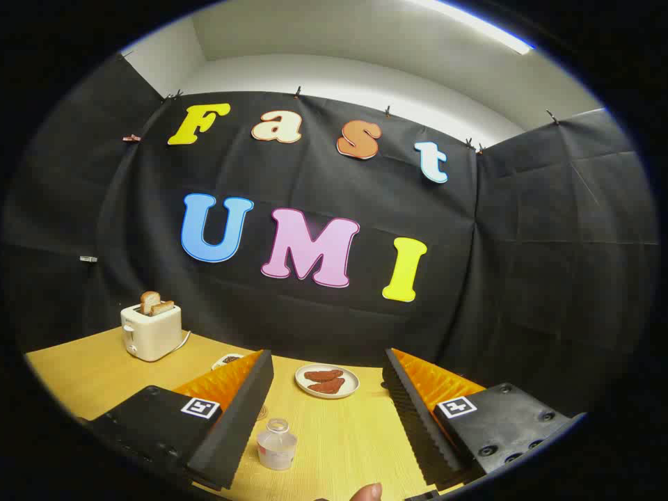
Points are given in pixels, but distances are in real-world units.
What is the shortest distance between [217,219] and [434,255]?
93.7cm

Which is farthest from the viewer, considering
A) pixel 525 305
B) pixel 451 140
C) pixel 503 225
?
pixel 451 140

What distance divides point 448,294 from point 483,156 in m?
0.950

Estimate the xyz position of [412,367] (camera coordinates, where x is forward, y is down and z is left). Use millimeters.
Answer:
(108, 76, -45)

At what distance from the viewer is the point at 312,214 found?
35.01 inches

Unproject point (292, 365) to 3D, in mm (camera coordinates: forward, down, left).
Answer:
(678, 450, 142)

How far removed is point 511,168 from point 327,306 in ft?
3.949

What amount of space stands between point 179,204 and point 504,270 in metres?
1.468

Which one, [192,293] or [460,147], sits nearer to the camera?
[192,293]

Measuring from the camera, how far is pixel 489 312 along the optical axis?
813 millimetres

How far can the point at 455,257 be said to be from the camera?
37.46 inches

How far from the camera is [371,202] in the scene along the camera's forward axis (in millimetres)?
931

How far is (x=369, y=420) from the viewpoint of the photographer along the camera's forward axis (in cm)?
40.4

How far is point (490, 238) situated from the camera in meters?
0.911

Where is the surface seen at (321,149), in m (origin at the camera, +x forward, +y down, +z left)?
(0.934, -0.519, 0.054)

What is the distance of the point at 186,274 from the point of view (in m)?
0.797

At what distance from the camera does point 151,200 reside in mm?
800

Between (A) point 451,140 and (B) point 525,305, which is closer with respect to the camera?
(B) point 525,305

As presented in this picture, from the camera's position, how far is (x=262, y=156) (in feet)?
2.928

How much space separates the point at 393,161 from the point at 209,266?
0.966 m

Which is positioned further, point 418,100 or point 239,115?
point 418,100

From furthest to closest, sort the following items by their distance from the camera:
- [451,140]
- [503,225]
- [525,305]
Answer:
[451,140], [503,225], [525,305]

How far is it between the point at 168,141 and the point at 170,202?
0.454m
